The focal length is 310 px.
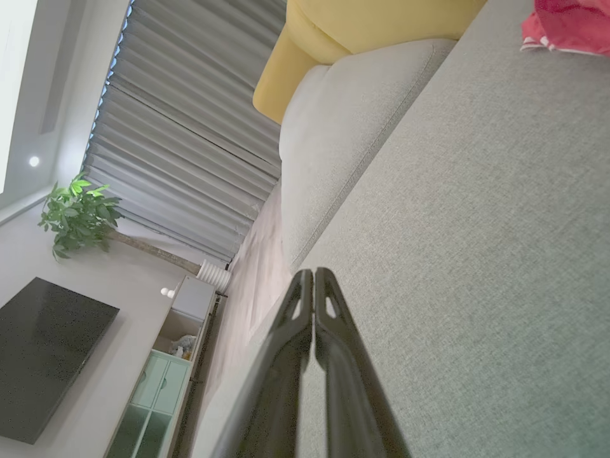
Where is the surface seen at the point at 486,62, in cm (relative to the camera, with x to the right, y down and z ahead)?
(16.3, -14.9, 28.5)

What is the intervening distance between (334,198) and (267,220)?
105.65 inches

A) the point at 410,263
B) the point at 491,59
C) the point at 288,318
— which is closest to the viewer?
the point at 288,318

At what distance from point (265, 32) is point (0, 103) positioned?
240.2cm

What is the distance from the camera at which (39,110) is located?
9.849 ft

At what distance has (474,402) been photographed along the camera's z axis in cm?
15.1

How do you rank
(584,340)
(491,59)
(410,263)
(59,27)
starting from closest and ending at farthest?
1. (584,340)
2. (410,263)
3. (491,59)
4. (59,27)

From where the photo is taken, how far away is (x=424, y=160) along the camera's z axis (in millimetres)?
292

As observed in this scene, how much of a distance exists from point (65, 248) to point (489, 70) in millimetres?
3754

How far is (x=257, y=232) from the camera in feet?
11.300

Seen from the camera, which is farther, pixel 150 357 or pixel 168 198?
pixel 168 198

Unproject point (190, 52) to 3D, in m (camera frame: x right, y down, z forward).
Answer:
(-1.175, -1.814, 3.362)

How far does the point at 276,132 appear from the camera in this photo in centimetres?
372.3

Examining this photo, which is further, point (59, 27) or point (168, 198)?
point (168, 198)

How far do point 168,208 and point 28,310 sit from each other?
6.392 ft

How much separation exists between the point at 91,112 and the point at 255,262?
252.0 centimetres

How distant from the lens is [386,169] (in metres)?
0.364

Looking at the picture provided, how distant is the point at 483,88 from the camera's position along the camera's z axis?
267 mm

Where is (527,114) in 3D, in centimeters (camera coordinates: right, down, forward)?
(14.7, -7.6, 20.8)

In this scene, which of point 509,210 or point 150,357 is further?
point 150,357

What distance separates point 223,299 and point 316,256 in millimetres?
3153

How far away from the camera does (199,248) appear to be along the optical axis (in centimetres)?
428.1

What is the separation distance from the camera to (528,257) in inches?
6.32
